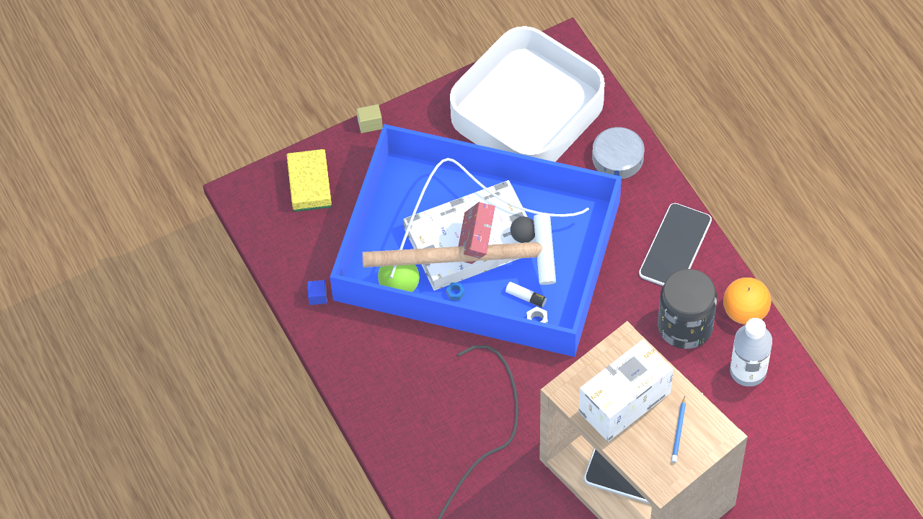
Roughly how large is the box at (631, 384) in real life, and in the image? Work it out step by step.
Physical span ≈ 13.9 cm
Opposite edges: (587, 419), (663, 360)
Span in pixels = √((663 − 587)² + (419 − 360)²) = 96 px
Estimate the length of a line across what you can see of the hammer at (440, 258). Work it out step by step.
Physical span ≈ 30.2 cm
Opposite edges: (362, 265), (552, 248)
Span in pixels = √((552 − 362)² + (265 − 248)²) = 191 px
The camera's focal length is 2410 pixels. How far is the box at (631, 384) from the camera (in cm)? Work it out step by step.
Distance from the camera = focal length × physical span / span in pixels = 2410 × 13.9 / 96 = 348.9 cm
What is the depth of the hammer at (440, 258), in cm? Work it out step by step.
Distance from the camera = focal length × physical span / span in pixels = 2410 × 30.2 / 191 = 381.1 cm
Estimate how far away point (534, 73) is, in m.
4.088
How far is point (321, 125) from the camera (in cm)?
482.7
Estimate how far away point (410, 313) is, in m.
3.842
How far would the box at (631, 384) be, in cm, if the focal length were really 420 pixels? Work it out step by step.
Distance from the camera = focal length × physical span / span in pixels = 420 × 13.9 / 96 = 60.8 cm
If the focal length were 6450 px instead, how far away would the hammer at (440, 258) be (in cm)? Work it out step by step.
Distance from the camera = focal length × physical span / span in pixels = 6450 × 30.2 / 191 = 1019.8 cm
